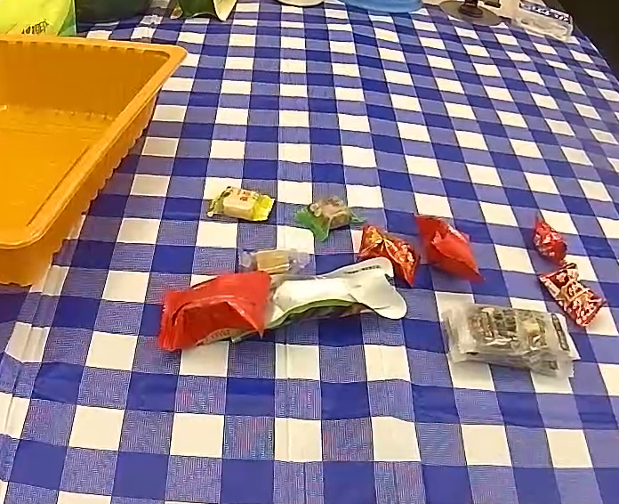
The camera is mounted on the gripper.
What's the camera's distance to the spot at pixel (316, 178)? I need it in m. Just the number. 0.529
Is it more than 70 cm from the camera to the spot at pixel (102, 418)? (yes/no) no
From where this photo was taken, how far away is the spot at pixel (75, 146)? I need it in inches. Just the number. 21.0
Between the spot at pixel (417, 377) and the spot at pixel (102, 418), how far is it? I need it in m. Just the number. 0.187
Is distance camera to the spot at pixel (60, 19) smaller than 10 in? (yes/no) no
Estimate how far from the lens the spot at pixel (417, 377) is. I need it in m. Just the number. 0.393
